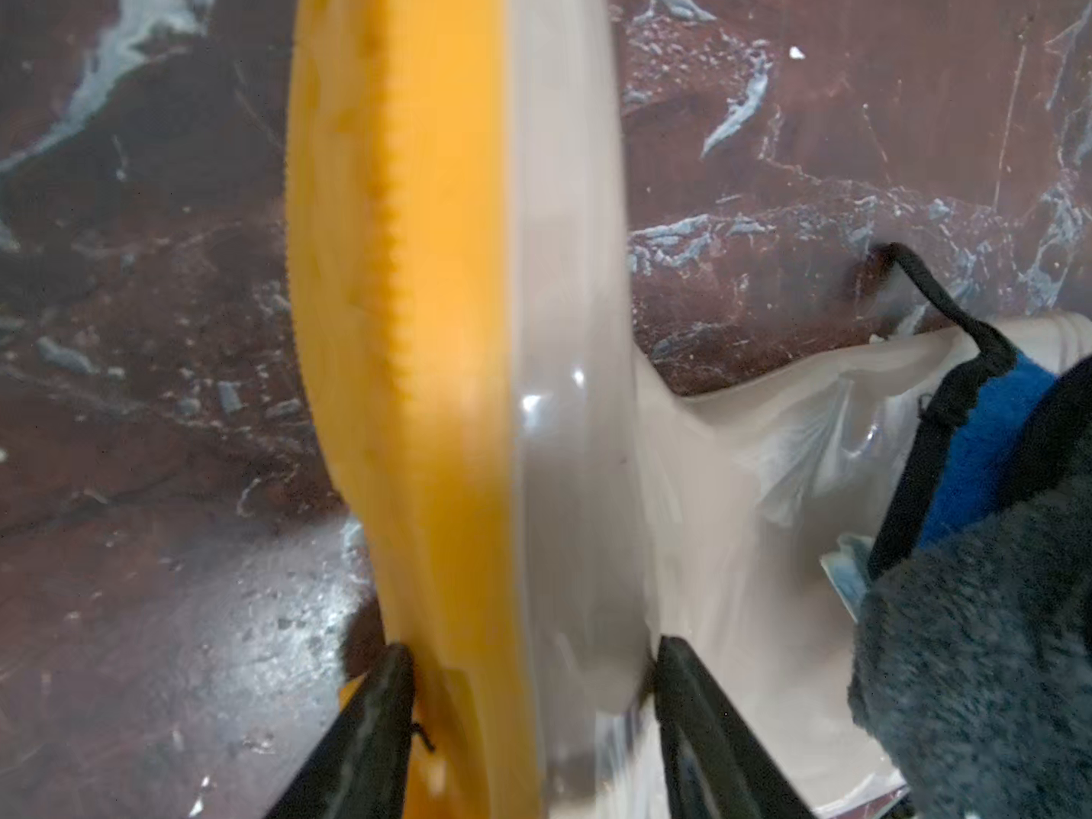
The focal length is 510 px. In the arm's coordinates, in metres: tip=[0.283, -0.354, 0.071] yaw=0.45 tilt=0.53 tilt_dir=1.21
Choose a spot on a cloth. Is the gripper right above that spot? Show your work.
Cloth: at (1069, 548)
Going straight down, the gripper lands at: (458, 537)
Error right in the picture ≈ 0.093 m
Error up in the picture ≈ 0.018 m (measured in the arm's xy plane; from this camera angle, the point appears below the landing spot)
Picture right, in the arm's axes = (cos(yaw), sin(yaw)) = (cos(0.45), sin(0.45)) = (0.900, 0.435)
Picture up, in the arm's axes = (-sin(yaw), cos(yaw)) = (-0.435, 0.900)
Move = error right · picture right + error up · picture up = 0.093 · (0.900, 0.435) + 0.018 · (-0.435, 0.900) = (0.076, 0.057) m
New position = tip + move = (0.283, -0.354) + (0.076, 0.057) = (0.359, -0.297) m
Length of the move = √(0.076² + 0.057²) = 0.095 m
Lined up (within 0.02 m)? 0.095 ≥ 0.02, so no
